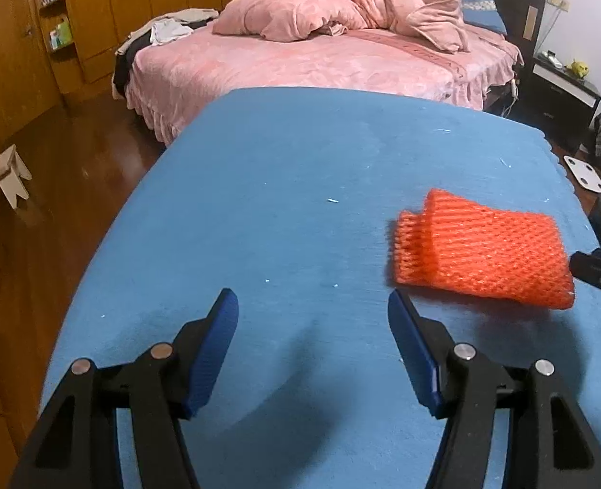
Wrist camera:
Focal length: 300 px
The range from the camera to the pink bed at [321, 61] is 66cm.
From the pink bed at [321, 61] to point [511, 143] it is 53cm.
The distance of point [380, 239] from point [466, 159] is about 19cm.
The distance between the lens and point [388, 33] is 93cm.
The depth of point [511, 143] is 34cm.
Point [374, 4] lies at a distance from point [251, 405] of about 136cm.
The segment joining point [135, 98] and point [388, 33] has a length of 123cm.
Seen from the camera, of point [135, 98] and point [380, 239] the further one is point [135, 98].
